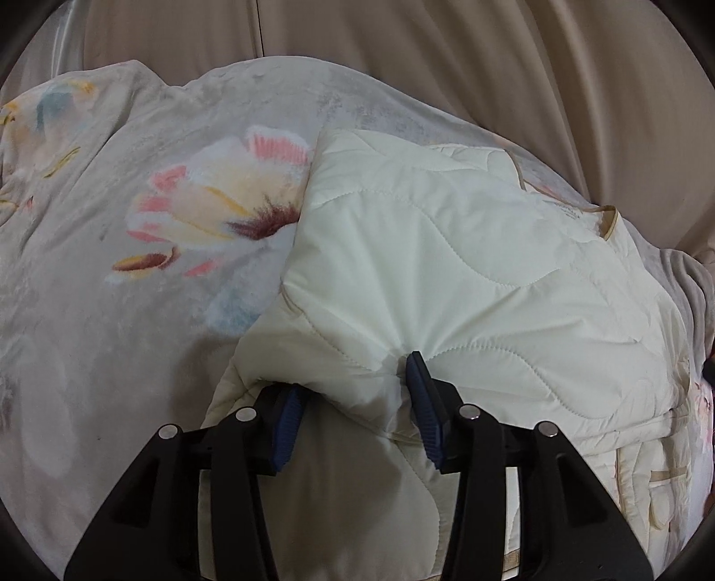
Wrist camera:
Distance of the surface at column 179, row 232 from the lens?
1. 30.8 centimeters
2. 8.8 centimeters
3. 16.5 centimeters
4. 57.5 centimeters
3. 16.5 centimeters

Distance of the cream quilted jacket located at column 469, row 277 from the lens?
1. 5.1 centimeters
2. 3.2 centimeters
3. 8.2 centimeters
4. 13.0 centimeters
4. 13.0 centimeters

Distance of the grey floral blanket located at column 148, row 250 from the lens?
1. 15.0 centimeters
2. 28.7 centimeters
1. 15.0 centimeters

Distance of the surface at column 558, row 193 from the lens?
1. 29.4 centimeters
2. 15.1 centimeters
1. 29.4 centimeters

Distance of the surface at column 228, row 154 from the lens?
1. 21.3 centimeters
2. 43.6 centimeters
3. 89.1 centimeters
1. 21.3 centimeters

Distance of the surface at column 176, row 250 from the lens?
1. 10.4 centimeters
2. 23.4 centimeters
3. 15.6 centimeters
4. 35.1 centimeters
3. 15.6 centimeters

